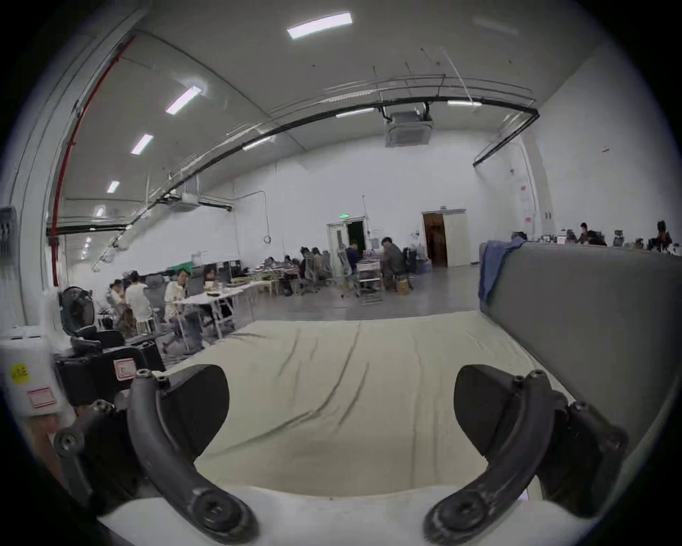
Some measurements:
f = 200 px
What's the range from the camera to the surface at (467, 307)? I'd estimate 2.77m.
I'm checking: the surface at (409, 137) further than 2m from the camera? (yes/no) Yes.
Determine the distance from the surface at (459, 300) to the surface at (324, 438). It comes to 3.42m.
Guess how far the surface at (350, 430) is from the lens. About 0.52m from the camera.
Please determine whether the surface at (459, 300) is closer to the camera than the surface at (324, 438). (yes/no) No.
